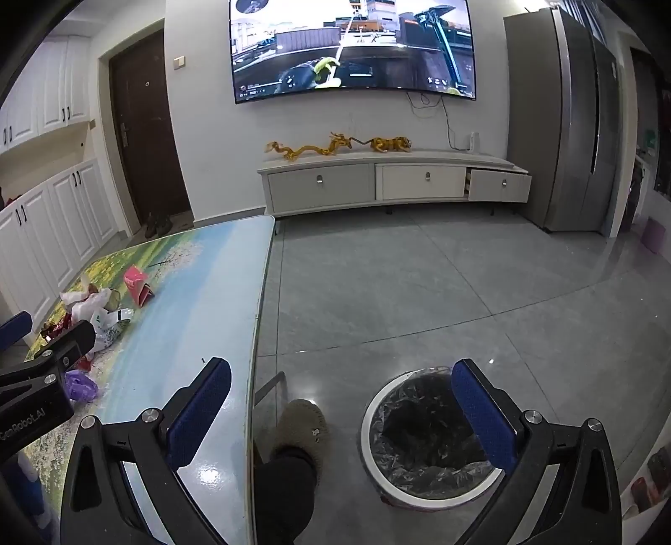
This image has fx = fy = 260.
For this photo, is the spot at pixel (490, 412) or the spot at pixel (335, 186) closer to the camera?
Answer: The spot at pixel (490, 412), by the look of it.
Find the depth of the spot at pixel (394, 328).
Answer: It's roughly 85.5 centimetres from the lens.
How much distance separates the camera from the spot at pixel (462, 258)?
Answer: Maybe 117.5 centimetres.
